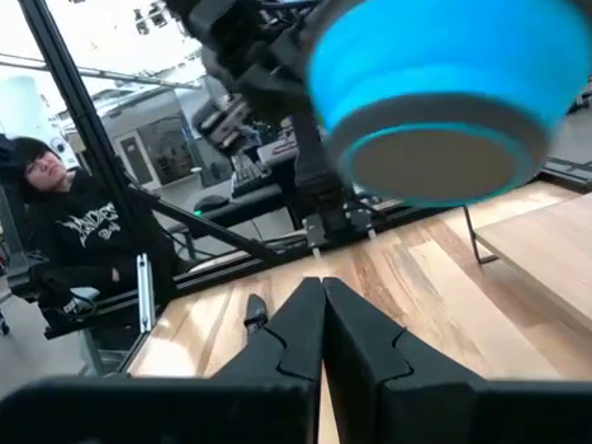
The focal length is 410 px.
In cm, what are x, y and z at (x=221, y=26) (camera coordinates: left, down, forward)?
(6.7, -17.4, 36.6)

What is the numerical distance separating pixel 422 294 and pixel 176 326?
0.405 meters

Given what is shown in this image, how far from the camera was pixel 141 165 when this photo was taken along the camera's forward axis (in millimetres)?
4710

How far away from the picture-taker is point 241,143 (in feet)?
1.354

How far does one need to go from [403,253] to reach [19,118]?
4412 mm

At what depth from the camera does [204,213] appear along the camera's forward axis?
120.8 cm

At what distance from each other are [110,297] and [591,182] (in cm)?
90.2

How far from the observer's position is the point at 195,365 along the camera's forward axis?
54.6 centimetres

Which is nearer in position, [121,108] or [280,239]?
[280,239]

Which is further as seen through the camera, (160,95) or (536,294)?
(160,95)

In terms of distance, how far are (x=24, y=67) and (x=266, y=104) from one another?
444.6cm

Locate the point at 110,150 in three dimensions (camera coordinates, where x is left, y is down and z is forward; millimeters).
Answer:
(345, -133, 761)

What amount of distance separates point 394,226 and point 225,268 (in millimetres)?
345

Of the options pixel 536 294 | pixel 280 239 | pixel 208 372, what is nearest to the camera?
pixel 536 294

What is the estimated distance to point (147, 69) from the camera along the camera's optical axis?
4.548 m

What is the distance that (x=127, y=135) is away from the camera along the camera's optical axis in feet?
15.184

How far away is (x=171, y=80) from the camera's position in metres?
4.628

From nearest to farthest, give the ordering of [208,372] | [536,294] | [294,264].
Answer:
[536,294] → [208,372] → [294,264]

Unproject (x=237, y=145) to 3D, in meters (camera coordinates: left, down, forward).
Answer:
(0.058, -0.076, 0.410)

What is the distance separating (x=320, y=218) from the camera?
79.3 cm

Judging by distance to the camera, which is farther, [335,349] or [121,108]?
[121,108]

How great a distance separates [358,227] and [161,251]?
38.2 cm

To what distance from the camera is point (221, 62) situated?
397 mm
